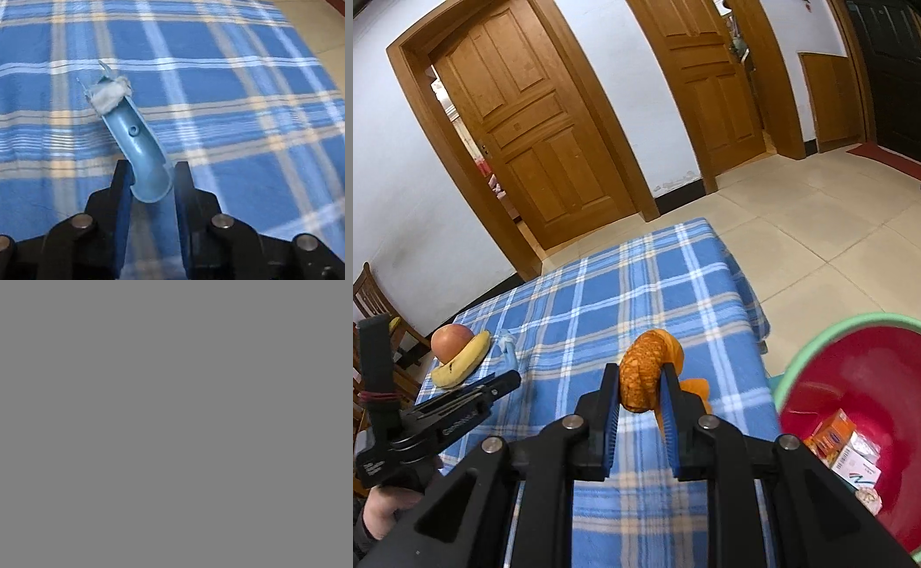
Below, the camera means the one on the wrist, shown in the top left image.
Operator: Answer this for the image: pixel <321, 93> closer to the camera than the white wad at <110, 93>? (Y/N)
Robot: N.
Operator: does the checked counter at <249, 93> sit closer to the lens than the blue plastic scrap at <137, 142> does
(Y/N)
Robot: N.
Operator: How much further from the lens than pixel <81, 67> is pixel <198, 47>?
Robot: 42 millimeters.
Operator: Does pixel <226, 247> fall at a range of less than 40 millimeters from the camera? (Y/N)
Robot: N.
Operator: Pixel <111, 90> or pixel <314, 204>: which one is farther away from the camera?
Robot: Pixel <314, 204>.
